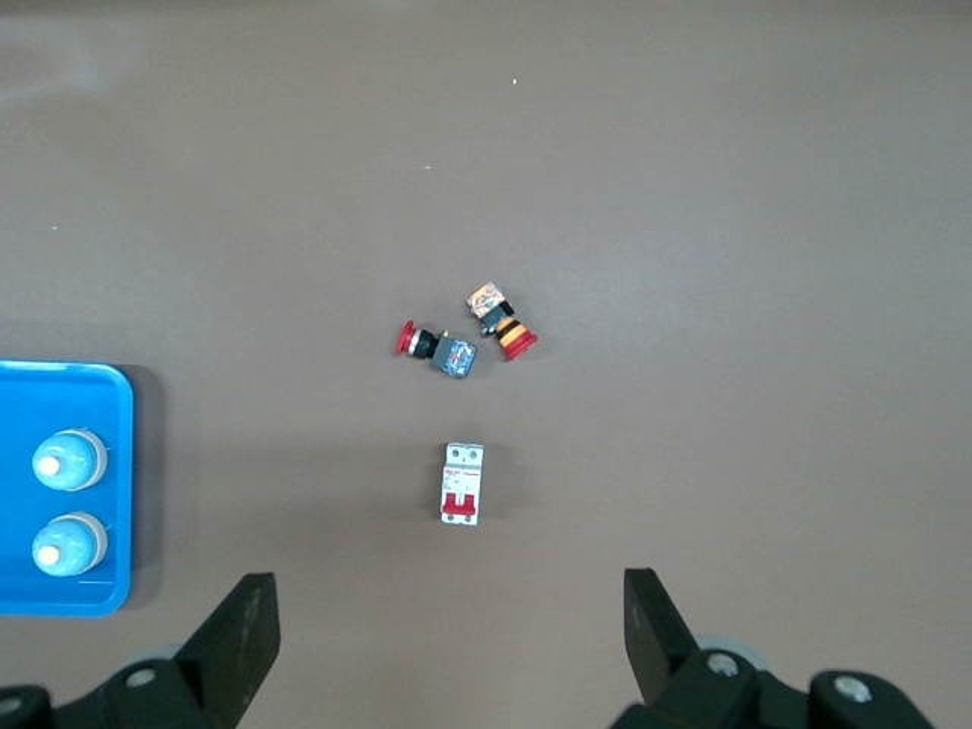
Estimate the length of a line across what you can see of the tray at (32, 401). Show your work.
True size ≈ 26.0 cm
Edges: (68, 363), (68, 615)
Size in the image = 615 − 363 = 252 px
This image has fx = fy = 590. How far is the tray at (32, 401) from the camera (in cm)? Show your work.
Depth = focal length × true size ÷ size in the image = 590 × 26.0 ÷ 252 = 60.9 cm
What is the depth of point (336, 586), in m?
0.628
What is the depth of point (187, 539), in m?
0.629
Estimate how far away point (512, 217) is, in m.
0.616
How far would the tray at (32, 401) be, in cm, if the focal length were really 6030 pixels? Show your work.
Depth = focal length × true size ÷ size in the image = 6030 × 26.0 ÷ 252 = 622.1 cm
